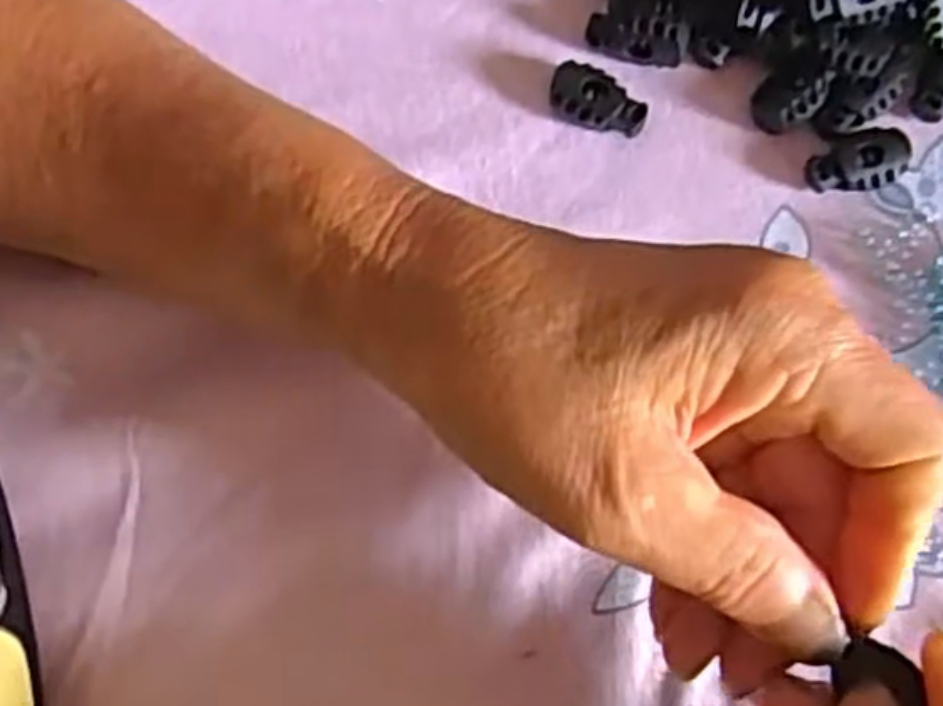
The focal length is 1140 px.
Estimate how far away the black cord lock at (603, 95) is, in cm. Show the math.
Edges: (548, 85), (647, 115)
Real size ≈ 3.0 cm
Apparent size = √((647 − 548)² + (115 − 85)²) = 103 px
Distance = focal length × real size / apparent size = 1140 × 3.0 / 103 = 33.2 cm
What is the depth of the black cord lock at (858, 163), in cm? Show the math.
Edges: (804, 170), (912, 153)
Real size ≈ 3.1 cm
Apparent size = √((912 − 804)² + (170 − 153)²) = 109 px
Distance = focal length × real size / apparent size = 1140 × 3.1 / 109 = 32.4 cm
